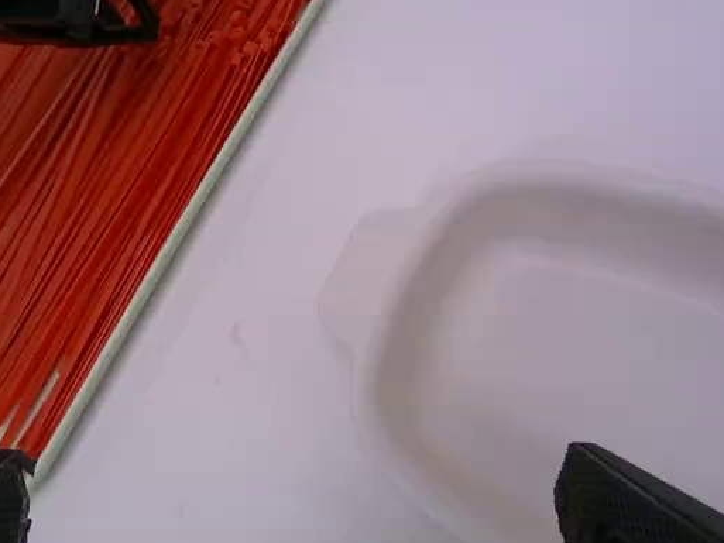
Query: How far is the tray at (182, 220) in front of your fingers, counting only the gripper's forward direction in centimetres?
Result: Roughly 20.3 cm.
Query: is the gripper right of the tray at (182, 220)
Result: Yes.
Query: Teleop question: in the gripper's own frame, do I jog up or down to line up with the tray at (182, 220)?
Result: Down.
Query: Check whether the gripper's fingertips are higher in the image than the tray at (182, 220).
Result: No.
